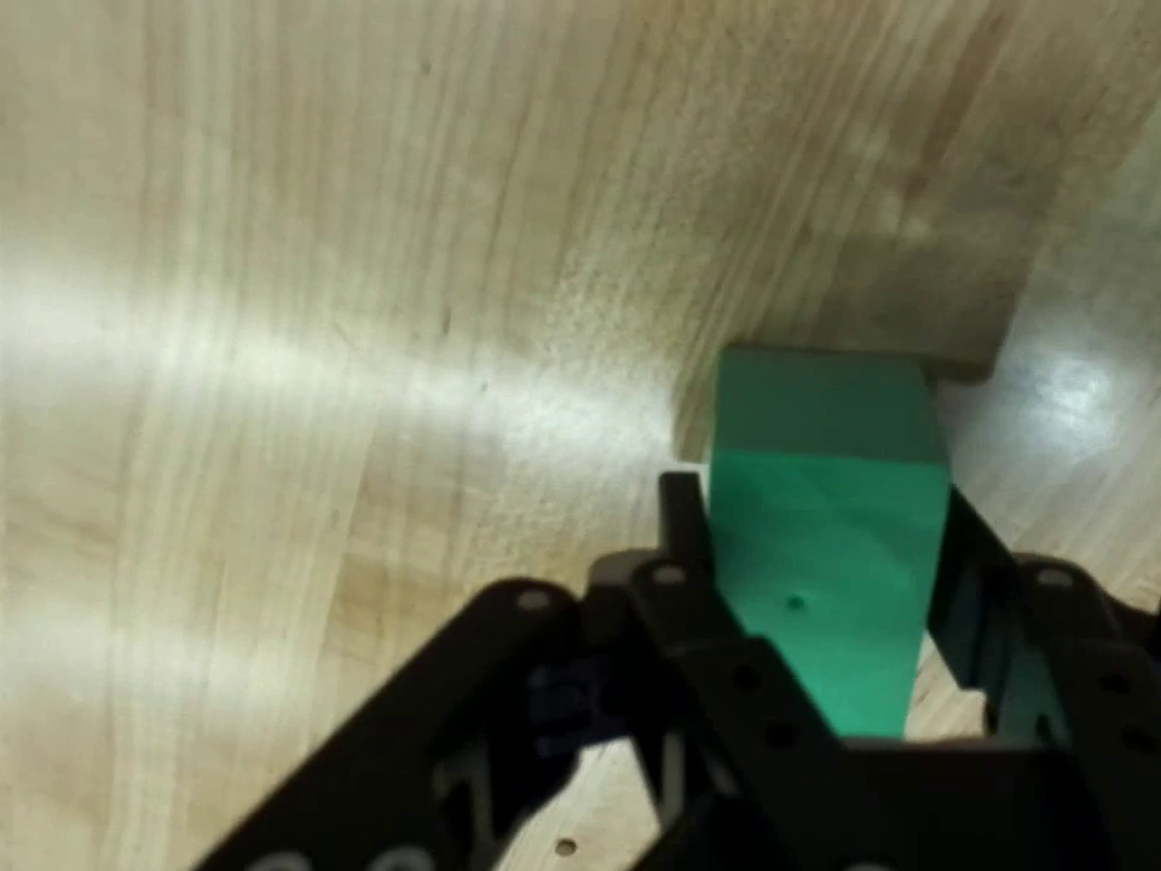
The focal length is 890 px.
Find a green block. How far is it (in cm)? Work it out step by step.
Pixel: (822, 549)
Endpoints: (709, 534), (939, 550)
Size in pixels = sqrt((939 - 709)^2 + (550 - 534)^2) = 231 px
True size ≈ 3.6 cm
Distance = focal length * true size / size in pixels = 890 * 3.6 / 231 = 13.9 cm
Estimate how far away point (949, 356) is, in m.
0.168
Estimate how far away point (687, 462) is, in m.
0.186
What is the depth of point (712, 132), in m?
0.152
